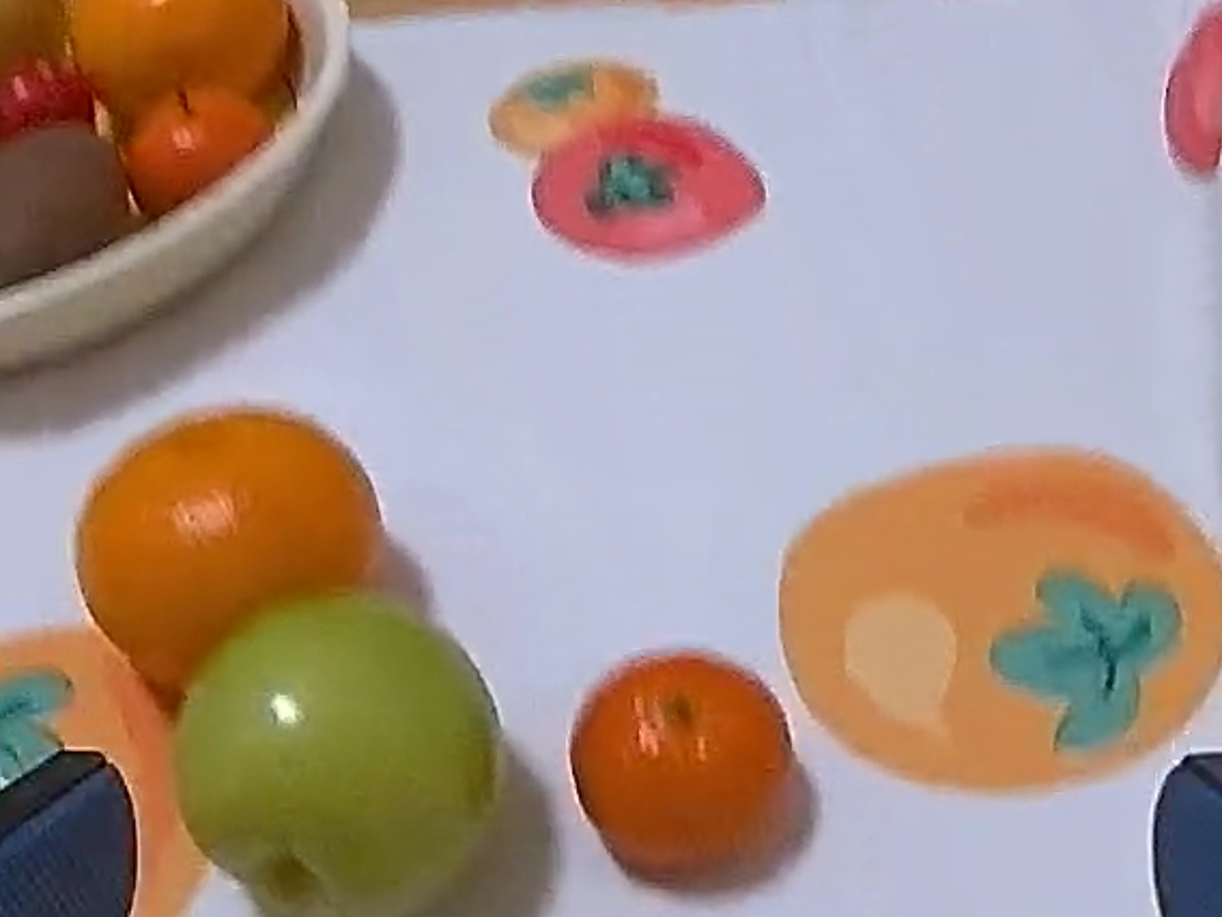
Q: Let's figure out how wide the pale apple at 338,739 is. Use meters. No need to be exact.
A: Approx. 0.05 m.
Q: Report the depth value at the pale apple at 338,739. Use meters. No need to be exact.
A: Approx. 0.24 m.
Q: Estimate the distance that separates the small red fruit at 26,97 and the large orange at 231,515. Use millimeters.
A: Approx. 188 mm.
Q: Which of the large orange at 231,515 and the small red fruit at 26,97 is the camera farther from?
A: The small red fruit.
